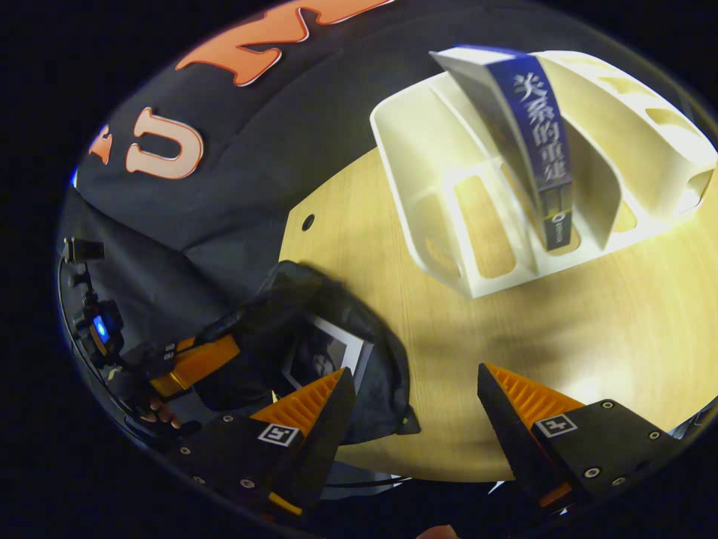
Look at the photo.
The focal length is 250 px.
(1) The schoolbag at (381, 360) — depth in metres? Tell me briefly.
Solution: From the viewpoint of this photo, the schoolbag at (381, 360) is 0.283 meters away.
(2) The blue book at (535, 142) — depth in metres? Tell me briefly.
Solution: From the viewpoint of this photo, the blue book at (535, 142) is 0.088 meters away.
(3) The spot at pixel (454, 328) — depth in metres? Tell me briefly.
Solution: From the viewpoint of this photo, the spot at pixel (454, 328) is 0.264 meters away.
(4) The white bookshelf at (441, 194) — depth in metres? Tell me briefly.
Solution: From the viewpoint of this photo, the white bookshelf at (441, 194) is 0.325 meters away.
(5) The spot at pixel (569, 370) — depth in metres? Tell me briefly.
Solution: From the viewpoint of this photo, the spot at pixel (569, 370) is 0.147 meters away.
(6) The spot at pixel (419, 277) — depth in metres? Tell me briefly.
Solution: From the viewpoint of this photo, the spot at pixel (419, 277) is 0.326 meters away.
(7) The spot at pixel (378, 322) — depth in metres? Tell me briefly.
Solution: Measured from the camera, the spot at pixel (378, 322) is 0.337 meters away.
